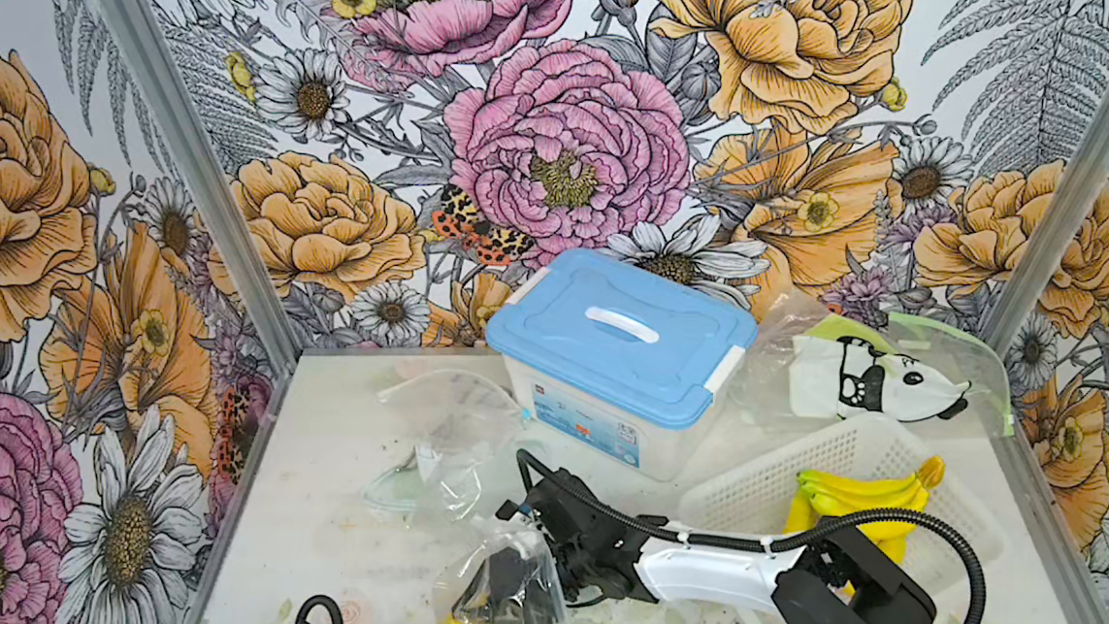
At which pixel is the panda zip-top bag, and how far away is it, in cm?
(933, 370), 105.3 cm
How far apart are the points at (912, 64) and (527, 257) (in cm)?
59.0
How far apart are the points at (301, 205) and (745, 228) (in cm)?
65.3
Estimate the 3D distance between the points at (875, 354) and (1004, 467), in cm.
26.6
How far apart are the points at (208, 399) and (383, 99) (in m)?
0.483
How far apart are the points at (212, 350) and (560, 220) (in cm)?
53.7
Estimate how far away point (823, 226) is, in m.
1.105
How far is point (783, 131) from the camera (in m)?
0.999
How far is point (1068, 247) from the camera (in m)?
1.078
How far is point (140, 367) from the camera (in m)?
0.892
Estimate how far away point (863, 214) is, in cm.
109.5
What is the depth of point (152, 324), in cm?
91.6
